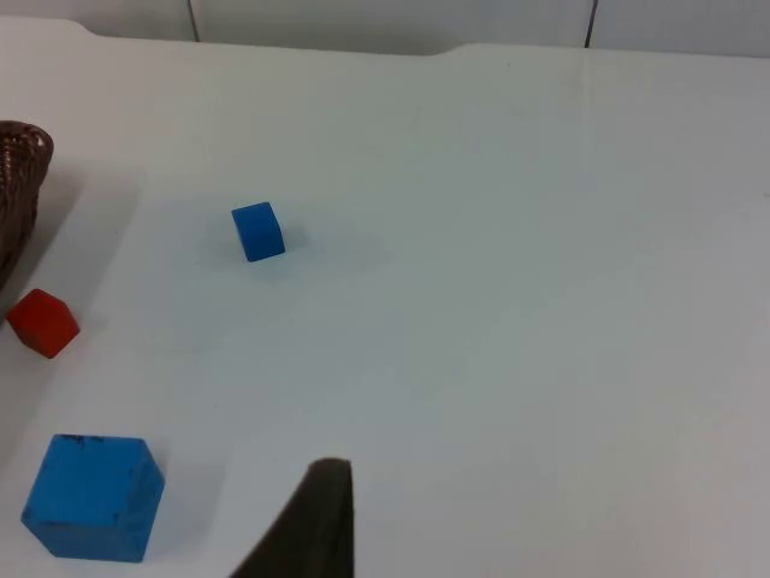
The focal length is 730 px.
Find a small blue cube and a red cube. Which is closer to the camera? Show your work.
Small blue cube: at (259, 233), depth ≈ 52.6 cm
Red cube: at (45, 323), depth ≈ 47.4 cm
Compare the depths: 47.4 < 52.6
Answer: red cube
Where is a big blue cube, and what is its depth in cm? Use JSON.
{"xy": [92, 496], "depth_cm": 37.3}
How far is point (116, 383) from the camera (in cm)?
47.4
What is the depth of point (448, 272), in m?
0.53
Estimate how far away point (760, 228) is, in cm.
55.0
